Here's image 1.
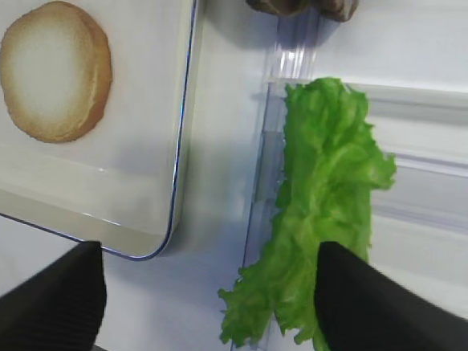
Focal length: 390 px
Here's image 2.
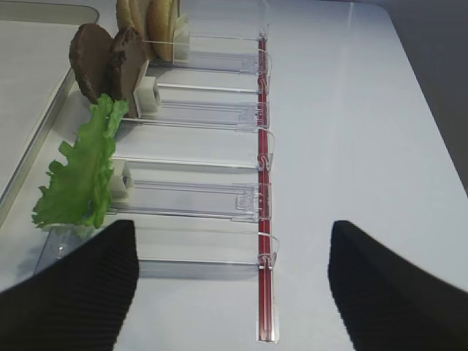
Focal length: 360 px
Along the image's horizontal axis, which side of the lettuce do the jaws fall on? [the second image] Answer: right
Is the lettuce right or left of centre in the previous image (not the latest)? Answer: right
